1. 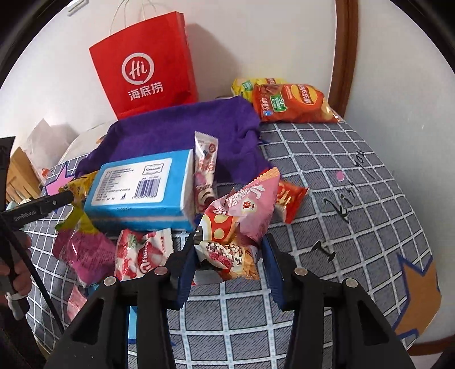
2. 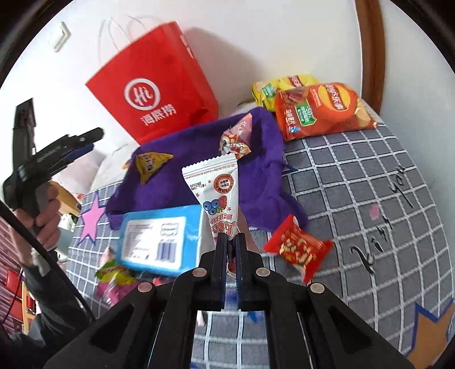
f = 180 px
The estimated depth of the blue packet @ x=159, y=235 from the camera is 20.5 centimetres.
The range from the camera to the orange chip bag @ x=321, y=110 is 25.0 centimetres.
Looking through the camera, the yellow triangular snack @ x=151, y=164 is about 34.6 centimetres away.
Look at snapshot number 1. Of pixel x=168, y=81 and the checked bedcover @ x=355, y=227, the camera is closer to the checked bedcover @ x=355, y=227.
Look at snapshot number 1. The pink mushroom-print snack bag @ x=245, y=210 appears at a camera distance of 11.1 centimetres.
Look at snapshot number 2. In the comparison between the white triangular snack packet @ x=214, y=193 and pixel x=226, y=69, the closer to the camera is the white triangular snack packet @ x=214, y=193.
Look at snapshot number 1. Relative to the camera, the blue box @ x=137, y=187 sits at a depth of 18.0 centimetres.
